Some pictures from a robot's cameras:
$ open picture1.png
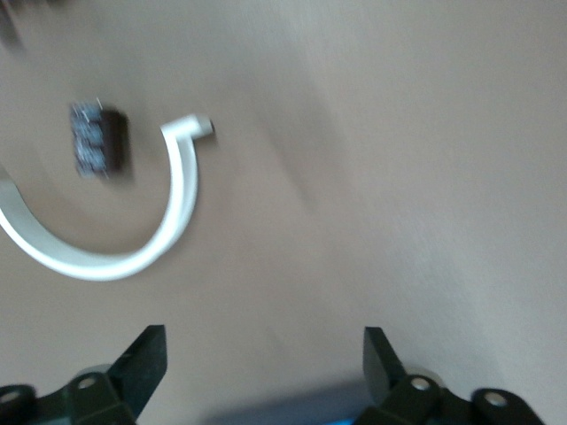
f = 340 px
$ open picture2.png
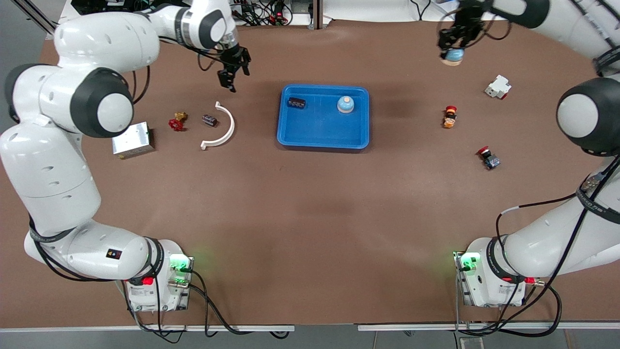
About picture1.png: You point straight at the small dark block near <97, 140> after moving 12 centimetres to the left and 11 centimetres up.
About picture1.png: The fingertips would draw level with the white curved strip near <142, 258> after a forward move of 9 centimetres.
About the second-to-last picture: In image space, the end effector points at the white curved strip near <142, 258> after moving up.
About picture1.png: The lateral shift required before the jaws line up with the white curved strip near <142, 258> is 10 centimetres to the left.
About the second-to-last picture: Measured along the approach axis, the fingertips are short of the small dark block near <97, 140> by 7 centimetres.
